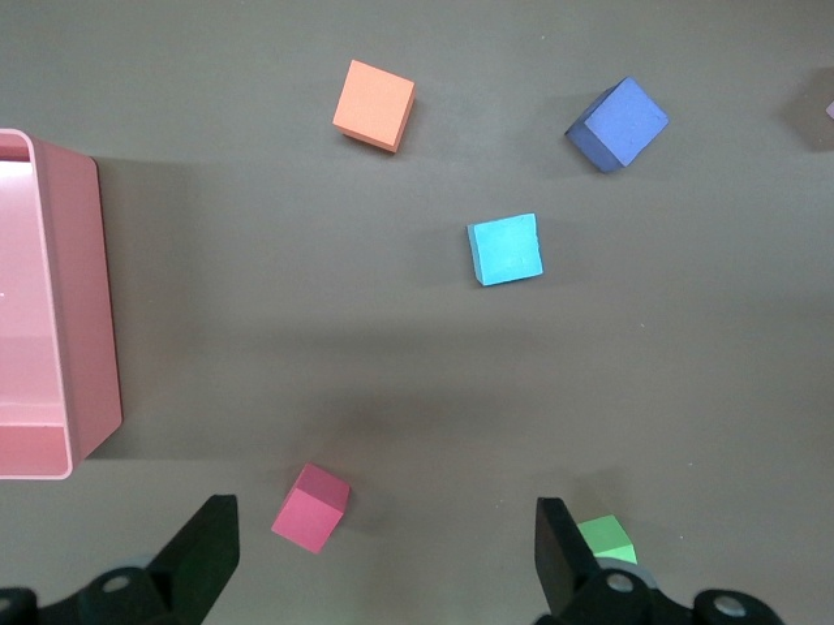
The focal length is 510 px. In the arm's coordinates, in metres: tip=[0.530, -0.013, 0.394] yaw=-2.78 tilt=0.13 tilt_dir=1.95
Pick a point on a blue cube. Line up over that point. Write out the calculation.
Blue cube: pixel (623, 117)
Where the gripper would land: (410, 296)
Gap right in the picture ~ 0.203 m
Gap up in the picture ~ 0.174 m
Picture right, in the arm's axes = (cos(yaw), sin(yaw)) = (cos(-2.78), sin(-2.78)) = (-0.935, -0.354)
Picture up, in the arm's axes = (-sin(yaw), cos(yaw)) = (0.354, -0.935)
Move = gap right * picture right + gap up * picture up = 0.203 * (-0.935, -0.354) + 0.174 * (0.354, -0.935) = (-0.128, -0.235) m
Target = tip + move = (0.530, -0.013) + (-0.128, -0.235) = (0.402, -0.248) m
Distance to move = sqrt((-0.128)**2 + (-0.235)**2) = 0.268 m
Lined up to begin with (within 0.02 m)? 0.268 >= 0.02, so no
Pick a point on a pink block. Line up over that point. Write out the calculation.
Pink block: pixel (314, 507)
Where the gripper would land: (410, 296)
Gap right in the picture ~ -0.108 m
Gap up in the picture ~ -0.217 m
Picture right, in the arm's axes = (cos(yaw), sin(yaw)) = (cos(-2.78), sin(-2.78)) = (-0.935, -0.354)
Picture up, in the arm's axes = (-sin(yaw), cos(yaw)) = (0.354, -0.935)
Move = gap right * picture right + gap up * picture up = -0.108 * (-0.935, -0.354) + (-0.217) * (0.354, -0.935) = (0.024, 0.241) m
Target = tip + move = (0.530, -0.013) + (0.024, 0.241) = (0.554, 0.228) m
Distance to move = sqrt(0.024**2 + 0.241**2) = 0.242 m
Lined up to begin with (within 0.02 m)? 0.242 >= 0.02, so no
